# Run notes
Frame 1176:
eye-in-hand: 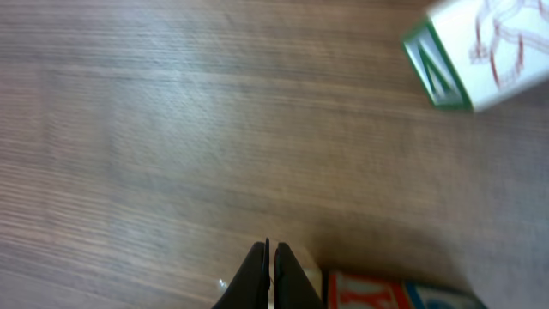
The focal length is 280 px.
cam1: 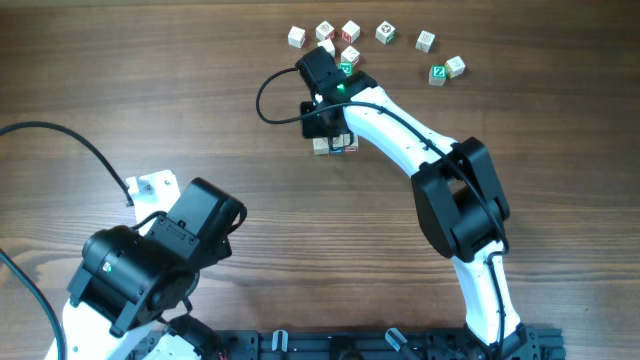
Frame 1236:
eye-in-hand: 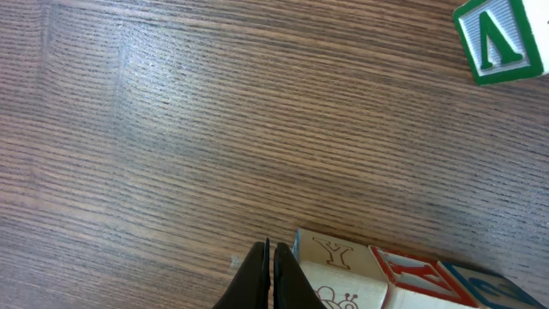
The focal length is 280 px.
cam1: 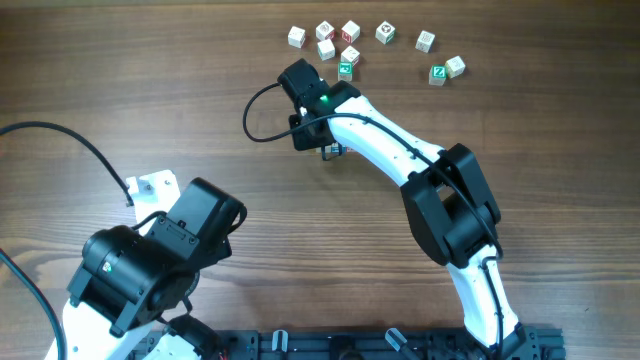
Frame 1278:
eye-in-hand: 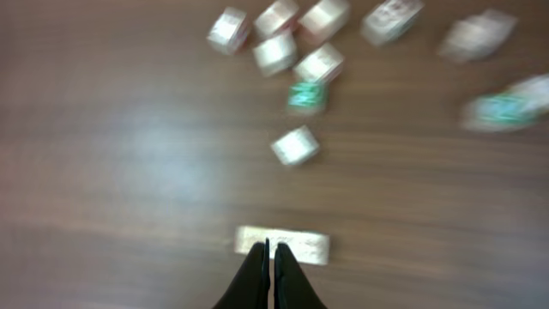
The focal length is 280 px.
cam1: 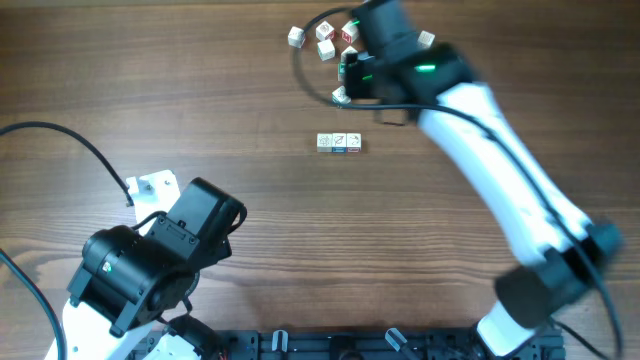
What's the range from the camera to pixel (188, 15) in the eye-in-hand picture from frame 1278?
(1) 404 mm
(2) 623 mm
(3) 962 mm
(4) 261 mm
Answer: 1
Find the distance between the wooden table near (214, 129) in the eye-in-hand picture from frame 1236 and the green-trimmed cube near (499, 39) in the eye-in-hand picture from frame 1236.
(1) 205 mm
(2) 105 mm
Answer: 2
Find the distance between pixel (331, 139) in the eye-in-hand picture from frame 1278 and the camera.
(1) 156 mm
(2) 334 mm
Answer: 2
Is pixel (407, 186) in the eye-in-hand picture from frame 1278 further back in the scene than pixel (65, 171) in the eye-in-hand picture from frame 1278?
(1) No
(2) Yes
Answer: 1
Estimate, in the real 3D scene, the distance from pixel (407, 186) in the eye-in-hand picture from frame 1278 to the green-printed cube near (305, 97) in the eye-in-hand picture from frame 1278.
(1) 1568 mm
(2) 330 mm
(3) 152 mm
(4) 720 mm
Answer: 3
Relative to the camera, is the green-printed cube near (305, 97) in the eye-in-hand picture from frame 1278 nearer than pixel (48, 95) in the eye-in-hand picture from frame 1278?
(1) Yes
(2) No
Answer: 1
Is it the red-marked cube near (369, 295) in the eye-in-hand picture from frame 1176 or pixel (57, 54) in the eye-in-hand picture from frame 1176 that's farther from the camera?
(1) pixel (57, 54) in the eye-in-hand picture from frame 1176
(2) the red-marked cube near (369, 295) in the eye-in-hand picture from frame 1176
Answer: 1
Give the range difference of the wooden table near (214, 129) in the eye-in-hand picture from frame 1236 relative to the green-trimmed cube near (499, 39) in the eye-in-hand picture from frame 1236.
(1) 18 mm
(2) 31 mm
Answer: 2
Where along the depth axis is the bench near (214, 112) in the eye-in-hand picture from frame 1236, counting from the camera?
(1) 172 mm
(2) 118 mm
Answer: 2
